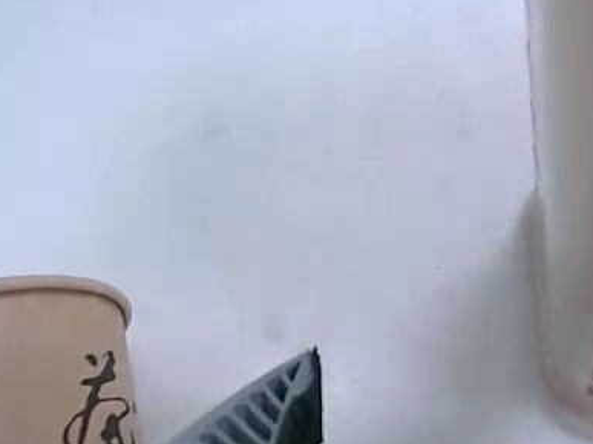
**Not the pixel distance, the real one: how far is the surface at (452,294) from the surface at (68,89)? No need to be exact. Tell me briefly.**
I'd say 0.16 meters.

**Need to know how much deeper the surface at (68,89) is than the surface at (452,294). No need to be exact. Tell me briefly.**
Looks like 0.08 meters.

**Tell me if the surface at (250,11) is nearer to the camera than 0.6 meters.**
Yes.

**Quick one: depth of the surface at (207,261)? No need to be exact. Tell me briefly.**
Roughly 0.21 meters.

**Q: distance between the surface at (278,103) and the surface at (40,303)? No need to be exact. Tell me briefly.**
That's roughly 0.11 meters.

